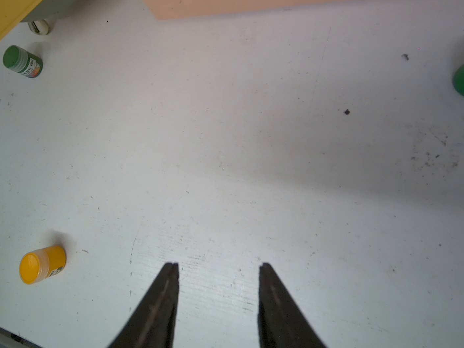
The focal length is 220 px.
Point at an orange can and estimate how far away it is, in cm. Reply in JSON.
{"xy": [42, 264], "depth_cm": 25.6}
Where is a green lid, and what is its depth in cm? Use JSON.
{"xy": [11, 55], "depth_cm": 31.6}
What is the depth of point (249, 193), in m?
0.23
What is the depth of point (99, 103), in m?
0.30
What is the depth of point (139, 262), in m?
0.26
